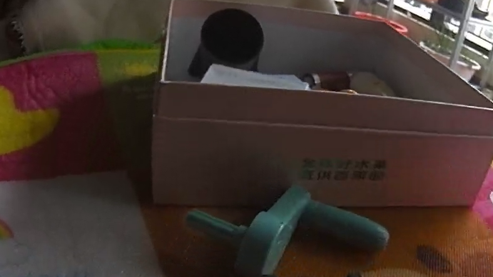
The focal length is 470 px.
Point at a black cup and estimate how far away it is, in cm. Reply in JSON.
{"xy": [232, 37], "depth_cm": 33.1}
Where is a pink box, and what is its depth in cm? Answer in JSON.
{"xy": [225, 144], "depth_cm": 22.3}
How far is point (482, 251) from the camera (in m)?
0.251
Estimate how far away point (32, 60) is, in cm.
35.8
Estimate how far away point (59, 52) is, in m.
0.382
